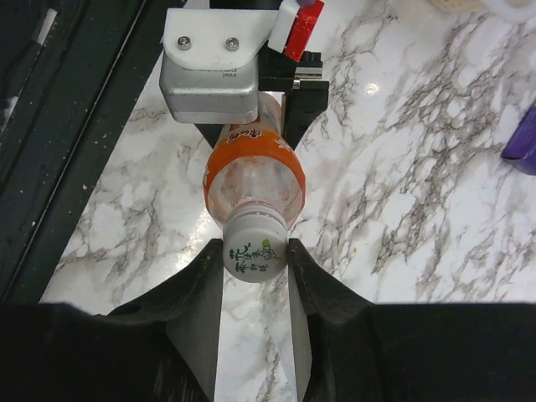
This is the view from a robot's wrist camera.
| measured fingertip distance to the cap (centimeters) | 1.7 |
